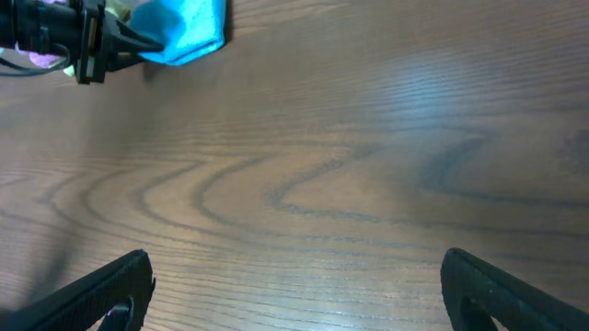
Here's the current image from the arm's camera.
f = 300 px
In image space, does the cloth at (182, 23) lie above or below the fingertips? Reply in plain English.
The cloth at (182, 23) appears above the fingertips in the photo.
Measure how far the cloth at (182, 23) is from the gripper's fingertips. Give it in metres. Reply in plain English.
The gap between the jaw tips and the cloth at (182, 23) is about 0.415 metres.
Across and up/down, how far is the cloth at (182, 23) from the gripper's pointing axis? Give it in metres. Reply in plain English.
The alignment correction needed for the cloth at (182, 23) in the gripper's own frame is 0.153 metres left and 0.078 metres up.
